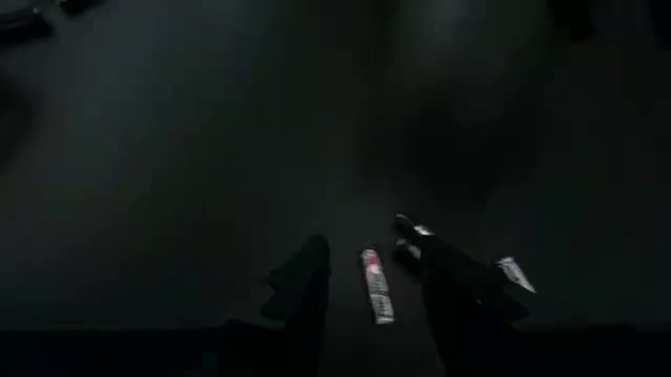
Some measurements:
Which is farther out, the surface at <409, 265> or the surface at <164, 81>? Answer: The surface at <164, 81>
Which is farther out, the surface at <296, 58> or the surface at <514, 215>? Answer: The surface at <296, 58>
Quick one: depth of the surface at <498, 131>? Answer: About 23.2 centimeters
